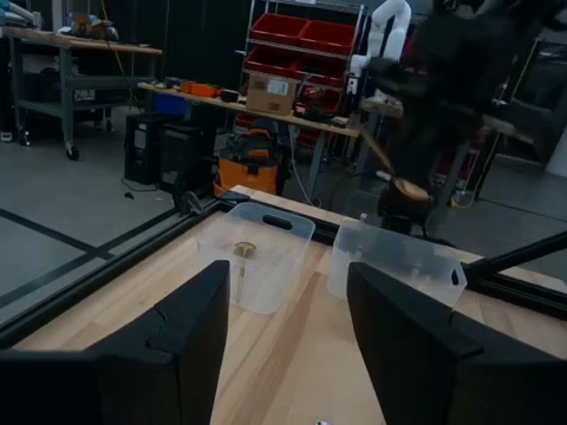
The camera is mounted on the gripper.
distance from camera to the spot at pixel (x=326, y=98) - 312.1 cm.
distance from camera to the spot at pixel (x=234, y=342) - 46.6 cm.
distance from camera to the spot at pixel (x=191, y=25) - 461.6 cm.
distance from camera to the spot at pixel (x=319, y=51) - 349.5 cm.
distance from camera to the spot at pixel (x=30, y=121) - 345.7 cm.
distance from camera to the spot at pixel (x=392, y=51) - 226.9 cm.
